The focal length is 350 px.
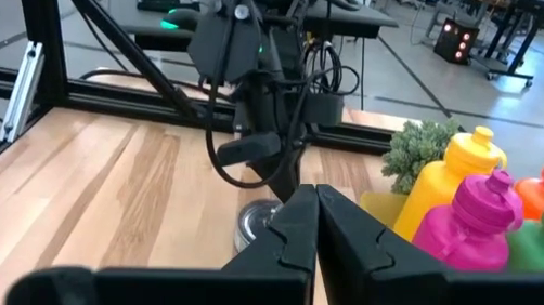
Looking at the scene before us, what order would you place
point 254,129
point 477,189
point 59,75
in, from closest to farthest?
1. point 477,189
2. point 254,129
3. point 59,75

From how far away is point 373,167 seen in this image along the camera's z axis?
24.02 inches

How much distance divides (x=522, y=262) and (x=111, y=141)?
0.534m

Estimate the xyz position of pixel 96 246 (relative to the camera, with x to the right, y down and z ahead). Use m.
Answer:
(-0.189, 0.101, 0.388)

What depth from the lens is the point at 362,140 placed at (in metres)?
0.650

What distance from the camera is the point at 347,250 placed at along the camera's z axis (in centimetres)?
7.0

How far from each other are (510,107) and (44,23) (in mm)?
4085

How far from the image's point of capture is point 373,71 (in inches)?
142.86

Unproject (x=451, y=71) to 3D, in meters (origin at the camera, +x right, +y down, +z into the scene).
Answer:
(2.167, -0.975, 4.145)

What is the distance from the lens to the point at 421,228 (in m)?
0.324

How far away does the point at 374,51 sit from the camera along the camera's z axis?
4261 millimetres

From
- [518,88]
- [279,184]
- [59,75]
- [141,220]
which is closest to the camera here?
[279,184]

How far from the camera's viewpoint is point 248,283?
3.6cm

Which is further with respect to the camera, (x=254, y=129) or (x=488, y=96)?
(x=488, y=96)

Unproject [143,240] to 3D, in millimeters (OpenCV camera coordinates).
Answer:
(-144, 99, 404)

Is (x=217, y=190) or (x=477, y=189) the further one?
(x=217, y=190)

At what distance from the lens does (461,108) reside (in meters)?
3.240

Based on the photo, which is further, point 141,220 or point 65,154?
point 65,154

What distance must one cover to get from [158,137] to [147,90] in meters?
0.145

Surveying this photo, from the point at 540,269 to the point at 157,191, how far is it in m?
0.422

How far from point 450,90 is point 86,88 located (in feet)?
12.302

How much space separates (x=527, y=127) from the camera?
10.361 ft

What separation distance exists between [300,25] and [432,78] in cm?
392.8
